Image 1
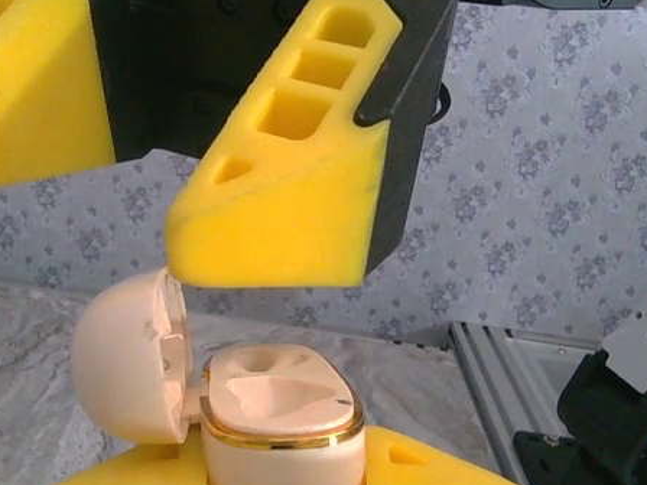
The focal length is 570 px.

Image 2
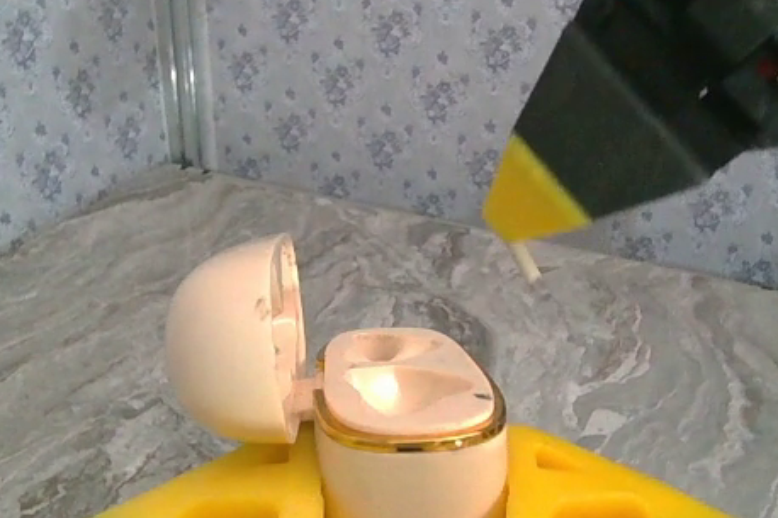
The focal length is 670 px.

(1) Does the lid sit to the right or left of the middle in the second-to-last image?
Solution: left
